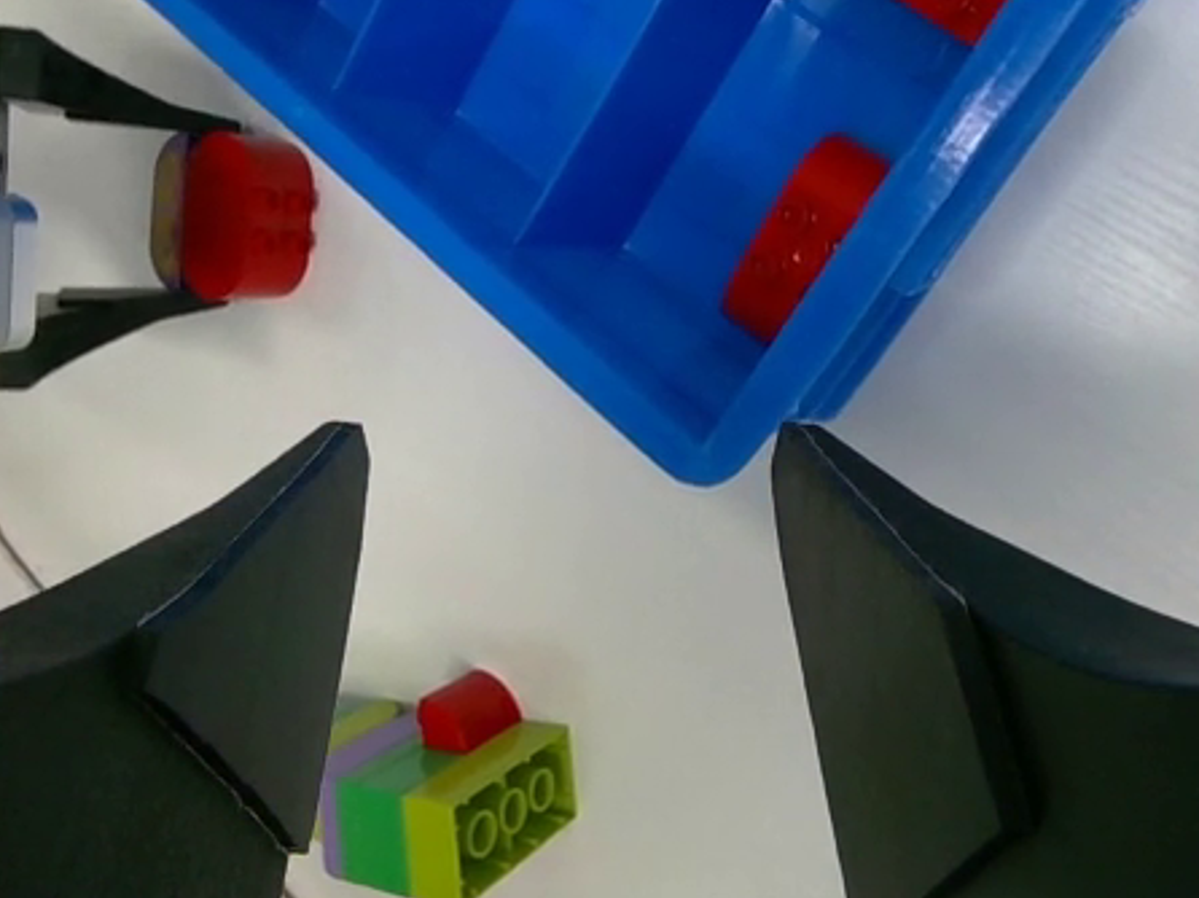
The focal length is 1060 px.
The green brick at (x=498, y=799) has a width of 4 centimeters.
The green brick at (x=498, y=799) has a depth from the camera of 33 centimeters.
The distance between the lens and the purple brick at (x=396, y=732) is 37 centimeters.
